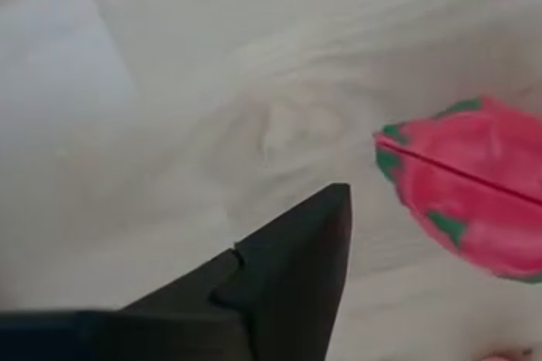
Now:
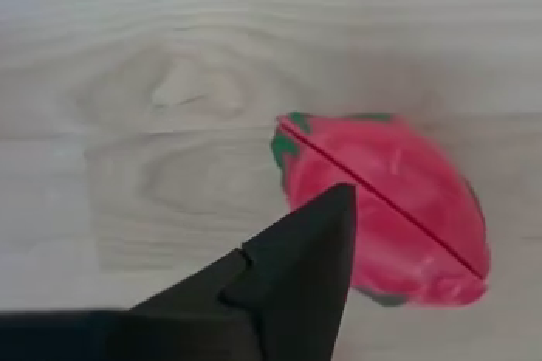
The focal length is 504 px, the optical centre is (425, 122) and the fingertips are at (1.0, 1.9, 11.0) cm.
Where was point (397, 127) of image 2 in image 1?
[487, 109]
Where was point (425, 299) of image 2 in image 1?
out of view
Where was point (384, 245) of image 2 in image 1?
[510, 229]
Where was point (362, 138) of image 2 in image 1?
[457, 132]
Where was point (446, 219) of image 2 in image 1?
out of view
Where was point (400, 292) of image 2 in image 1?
out of view
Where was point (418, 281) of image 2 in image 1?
out of view
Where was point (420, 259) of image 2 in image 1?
out of view
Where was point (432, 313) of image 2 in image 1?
out of view
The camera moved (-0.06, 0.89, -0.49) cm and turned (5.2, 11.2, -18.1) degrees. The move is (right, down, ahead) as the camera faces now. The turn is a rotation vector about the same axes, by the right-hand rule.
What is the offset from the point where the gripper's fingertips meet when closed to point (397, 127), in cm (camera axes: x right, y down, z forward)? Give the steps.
Same point in image 1: (487, 109)
Lens distortion: small
With the camera's turn undone = (487, 109) rotated by (-5.2, -11.2, 18.1) degrees = (383, 159)
Parallax in y = 159 - 127 = 32 px
Pixels from centre = 159 - 122 = 37 px
Depth = (focal length * move down - pixels from centre * move ahead) / parallax = (504 * 0.89 - 37 * (-0.49)) / 32 = (448.56 - (-18.13)) / 32 = 466.69 / 32 = 14.6 cm
Right of the camera = (x - centre x) * depth / focal length = (397 - 425) * 14.6 / 504 = -0.8 cm
Down from the camera = (y - centre y) * depth / focal length = (127 - 122) * 14.6 / 504 = 0.1 cm
From the fingertips = (right, down, depth) - fingertips = (-0.8, 0.1, 14.6) - (1.0, 1.9, 11.0) = (-1.8, -1.8, 3.6) cm
If I closed now, would that point be between the fingertips? no
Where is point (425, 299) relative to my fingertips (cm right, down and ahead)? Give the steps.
Same point in image 1: out of view, so can't triangulate
Depth ~ 13.8 cm
Right of the camera = (x - centre x) * depth / focal length = (425 - 425) * 13.8 / 504 = 0.0 cm
Down from the camera = (y - centre y) * depth / focal length = (299 - 122) * 13.8 / 504 = 4.8 cm
From the fingertips = (right, down, depth) - fingertips = (0.0, 4.8, 13.8) - (1.0, 1.9, 11.0) = (-1.0, 2.9, 2.8) cm
If I closed now, would that point be between the fingertips? no
